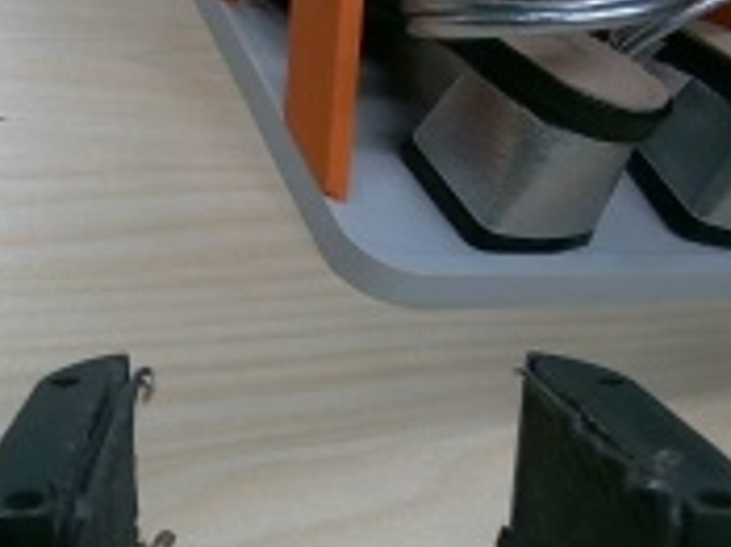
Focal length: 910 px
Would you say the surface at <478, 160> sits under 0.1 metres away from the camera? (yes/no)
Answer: No
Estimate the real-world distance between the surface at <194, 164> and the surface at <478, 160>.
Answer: 0.083 metres
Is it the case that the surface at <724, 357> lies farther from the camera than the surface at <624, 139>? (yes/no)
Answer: Yes
